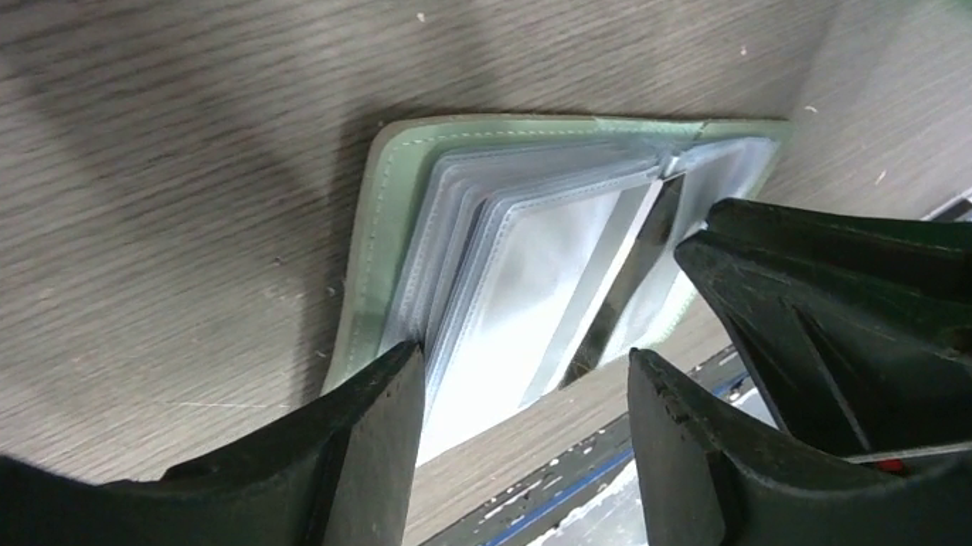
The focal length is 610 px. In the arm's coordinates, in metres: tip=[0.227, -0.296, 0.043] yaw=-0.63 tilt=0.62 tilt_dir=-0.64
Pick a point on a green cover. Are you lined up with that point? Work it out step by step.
Green cover: at (411, 143)
Where the gripper would land if lowered straight down: (504, 325)
Offset right in the picture ≈ -0.010 m
Offset up in the picture ≈ 0.053 m
Picture right, in the arm's axes = (cos(yaw), sin(yaw)) = (cos(-0.63), sin(-0.63)) = (0.808, -0.589)
Picture up, in the arm's axes = (-sin(yaw), cos(yaw)) = (0.589, 0.808)
Move = offset right × picture right + offset up × picture up = -0.010 × (0.808, -0.589) + 0.053 × (0.589, 0.808) = (0.023, 0.049) m
Target = tip + move = (0.227, -0.296) + (0.023, 0.049) = (0.250, -0.247) m
Length of the move = √(0.023² + 0.049²) = 0.054 m
Lined up (within 0.02 m)? 0.054 ≥ 0.02, so no
